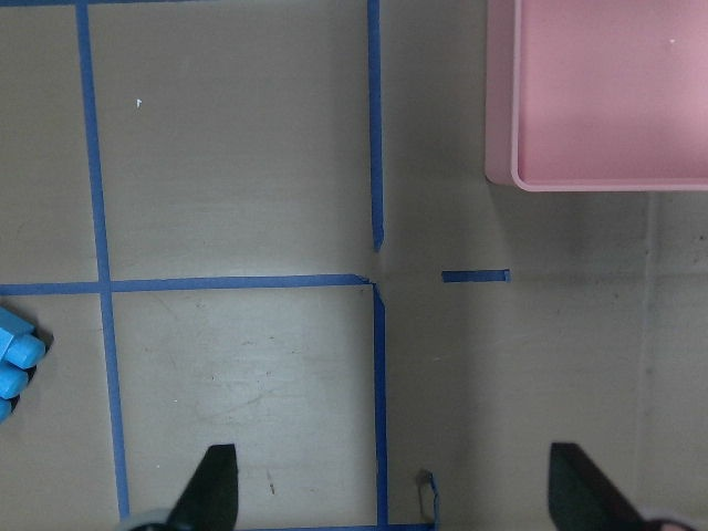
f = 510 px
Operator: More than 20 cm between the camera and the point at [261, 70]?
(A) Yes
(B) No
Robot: A
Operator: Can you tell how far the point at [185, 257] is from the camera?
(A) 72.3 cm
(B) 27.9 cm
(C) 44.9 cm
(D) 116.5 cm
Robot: C
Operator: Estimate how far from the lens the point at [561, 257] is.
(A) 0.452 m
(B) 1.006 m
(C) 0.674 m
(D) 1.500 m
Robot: A
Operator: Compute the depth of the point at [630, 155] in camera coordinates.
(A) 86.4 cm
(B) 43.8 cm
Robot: B
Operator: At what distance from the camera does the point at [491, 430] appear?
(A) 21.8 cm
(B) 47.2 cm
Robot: B
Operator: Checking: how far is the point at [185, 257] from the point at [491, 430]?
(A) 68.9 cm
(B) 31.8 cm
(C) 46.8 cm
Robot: B
